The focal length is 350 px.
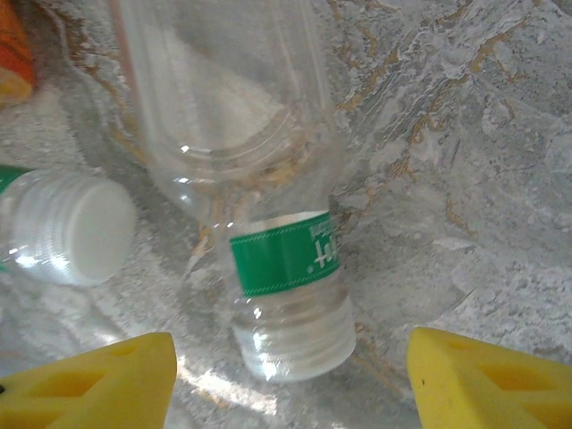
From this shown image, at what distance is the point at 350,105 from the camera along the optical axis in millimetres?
143

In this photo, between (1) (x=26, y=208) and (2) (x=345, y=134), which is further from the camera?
(2) (x=345, y=134)

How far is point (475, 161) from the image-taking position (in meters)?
0.139

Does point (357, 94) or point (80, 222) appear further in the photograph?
point (357, 94)

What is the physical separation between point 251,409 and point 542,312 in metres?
0.131

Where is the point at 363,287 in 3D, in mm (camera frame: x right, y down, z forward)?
(32, 31, 148)

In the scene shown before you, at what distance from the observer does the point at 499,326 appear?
0.468 ft

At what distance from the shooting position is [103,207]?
12.0 centimetres

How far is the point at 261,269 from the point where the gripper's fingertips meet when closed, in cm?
2.3

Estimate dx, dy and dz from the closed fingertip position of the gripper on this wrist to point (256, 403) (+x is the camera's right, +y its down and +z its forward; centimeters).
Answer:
(-1.5, 5.0, 6.3)

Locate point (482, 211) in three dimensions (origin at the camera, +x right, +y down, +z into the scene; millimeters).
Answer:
(79, -1, 140)

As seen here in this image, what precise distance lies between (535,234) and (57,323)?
215 millimetres

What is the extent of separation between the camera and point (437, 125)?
140 mm

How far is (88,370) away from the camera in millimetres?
71

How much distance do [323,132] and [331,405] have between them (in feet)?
0.388

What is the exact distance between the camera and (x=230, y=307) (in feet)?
0.508

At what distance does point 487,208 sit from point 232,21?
13.0 centimetres

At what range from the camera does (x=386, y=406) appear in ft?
0.492

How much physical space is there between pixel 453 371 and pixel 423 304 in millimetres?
81

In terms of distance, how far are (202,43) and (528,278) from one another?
0.167 metres

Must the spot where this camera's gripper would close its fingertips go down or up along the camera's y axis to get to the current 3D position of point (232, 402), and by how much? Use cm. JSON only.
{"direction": "down", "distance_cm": 5.0}

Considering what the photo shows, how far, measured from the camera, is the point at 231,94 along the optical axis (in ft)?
0.486

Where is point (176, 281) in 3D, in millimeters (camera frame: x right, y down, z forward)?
(-50, 30, 157)

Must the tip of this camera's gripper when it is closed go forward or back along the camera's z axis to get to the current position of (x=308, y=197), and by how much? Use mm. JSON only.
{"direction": "forward", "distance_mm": 54}

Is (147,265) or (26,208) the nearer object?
(26,208)
